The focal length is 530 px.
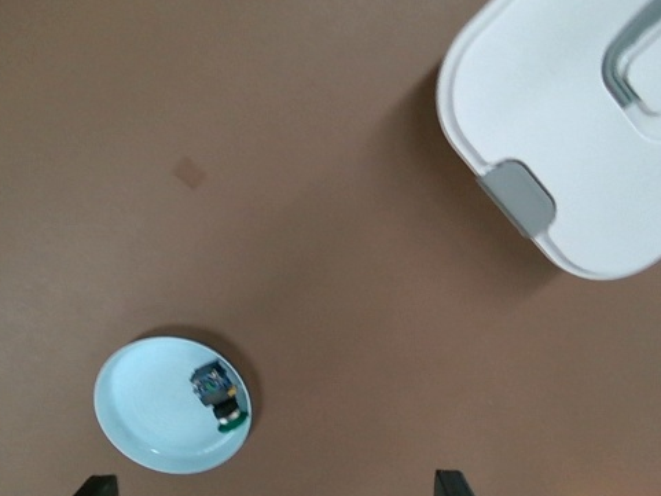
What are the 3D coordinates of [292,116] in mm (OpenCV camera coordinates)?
(-39, -130, 536)

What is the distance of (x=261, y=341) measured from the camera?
60.3cm

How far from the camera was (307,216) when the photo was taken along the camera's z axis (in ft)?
1.849

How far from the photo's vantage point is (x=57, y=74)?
0.524 metres

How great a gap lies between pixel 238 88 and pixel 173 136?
0.082 meters

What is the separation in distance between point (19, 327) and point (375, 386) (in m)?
0.419

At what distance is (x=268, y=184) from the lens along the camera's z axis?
1.819 feet

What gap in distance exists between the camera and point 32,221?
563 millimetres

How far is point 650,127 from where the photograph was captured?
39.6cm

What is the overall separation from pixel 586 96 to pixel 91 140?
0.452 meters

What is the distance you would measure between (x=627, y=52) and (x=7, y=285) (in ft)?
2.062

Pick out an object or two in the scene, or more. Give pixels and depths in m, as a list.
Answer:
- blue plate (144, 412): 0.629 m

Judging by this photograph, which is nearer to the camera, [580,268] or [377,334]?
[580,268]

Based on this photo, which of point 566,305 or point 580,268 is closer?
point 580,268

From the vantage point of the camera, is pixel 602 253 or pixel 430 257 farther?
pixel 430 257

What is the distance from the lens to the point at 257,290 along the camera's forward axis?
23.10 inches

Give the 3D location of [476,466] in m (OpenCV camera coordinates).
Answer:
(0.180, 0.270, 0.645)

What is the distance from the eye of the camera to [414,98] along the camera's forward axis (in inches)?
20.93
